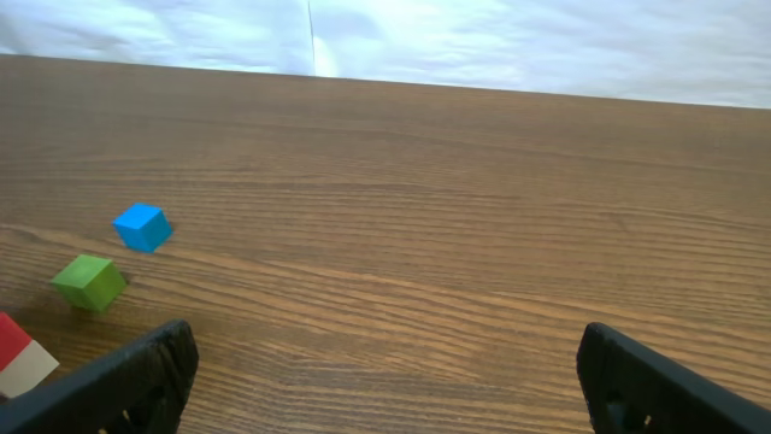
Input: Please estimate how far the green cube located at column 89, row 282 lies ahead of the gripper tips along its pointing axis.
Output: Roughly 0.133 m
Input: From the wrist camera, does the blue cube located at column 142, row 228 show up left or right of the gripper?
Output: Left
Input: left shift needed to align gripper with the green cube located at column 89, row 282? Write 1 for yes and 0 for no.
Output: 1
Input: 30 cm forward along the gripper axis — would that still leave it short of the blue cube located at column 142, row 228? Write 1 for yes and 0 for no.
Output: 0
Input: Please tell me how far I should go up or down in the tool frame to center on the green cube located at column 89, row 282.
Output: 0.085 m down
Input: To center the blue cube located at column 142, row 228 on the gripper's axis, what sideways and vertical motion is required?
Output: 0.190 m left, then 0.075 m down
